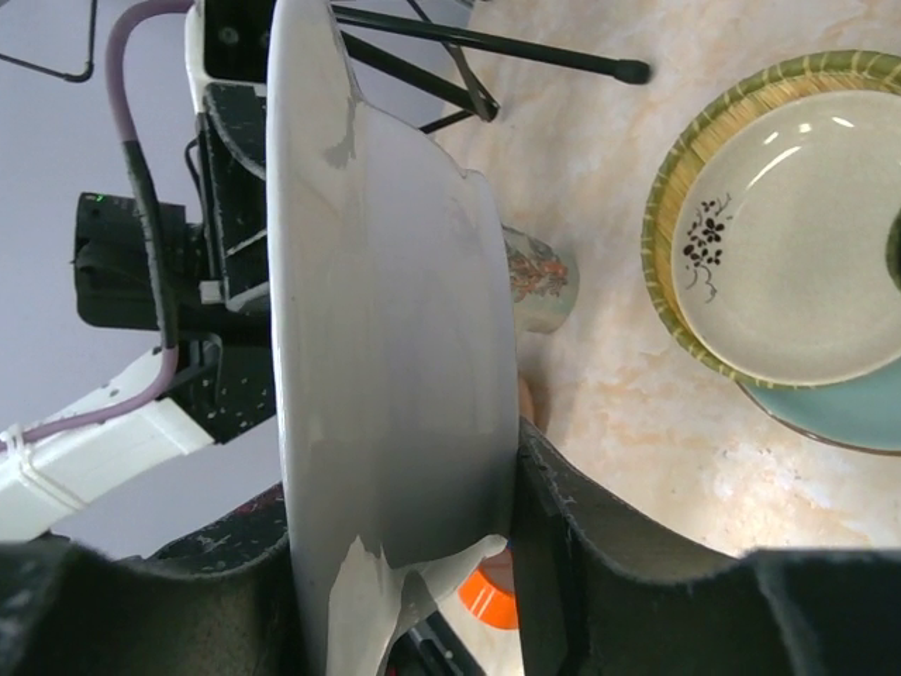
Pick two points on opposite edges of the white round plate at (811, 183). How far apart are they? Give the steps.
Actual size ~ 15.2 cm
Edges: (772, 382), (866, 92)
Size in the image = sqrt((866 - 772)**2 + (382 - 92)**2) = 305 px
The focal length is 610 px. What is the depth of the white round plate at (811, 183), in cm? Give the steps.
Depth = focal length * actual size / size in the image = 610 * 15.2 / 305 = 30.4 cm
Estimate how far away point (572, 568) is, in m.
0.07
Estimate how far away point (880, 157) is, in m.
0.30
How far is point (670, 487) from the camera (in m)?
0.40
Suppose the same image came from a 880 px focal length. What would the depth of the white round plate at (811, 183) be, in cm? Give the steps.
Depth = focal length * actual size / size in the image = 880 * 15.2 / 305 = 43.9 cm
